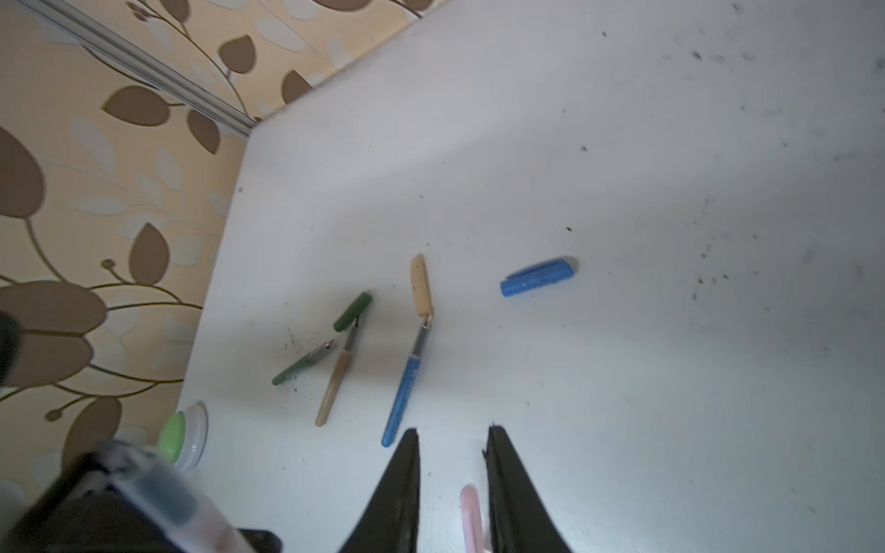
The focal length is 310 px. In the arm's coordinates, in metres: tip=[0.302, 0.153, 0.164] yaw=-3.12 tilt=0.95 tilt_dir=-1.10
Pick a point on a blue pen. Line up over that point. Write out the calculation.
Blue pen: at (402, 392)
Spot straight below the gripper: (565, 413)
Gap right in the image ≈ -0.143 m
Gap up in the image ≈ 0.013 m
Image right, in the arm's axes = (cos(yaw), sin(yaw)) = (cos(-3.12), sin(-3.12)) = (-1.000, -0.022)
Image up, in the arm's axes = (-sin(yaw), cos(yaw)) = (0.022, -1.000)
Move = gap right × image right + gap up × image up = -0.143 × (-1.000, -0.022) + 0.013 × (0.022, -1.000) = (0.143, -0.010) m
New position = tip + move = (0.302, 0.153) + (0.143, -0.010) = (0.445, 0.143) m
Length of the move = √(0.143² + (-0.010)²) = 0.143 m
Lined up to begin with (within 0.02 m)? 0.143 ≥ 0.02, so no
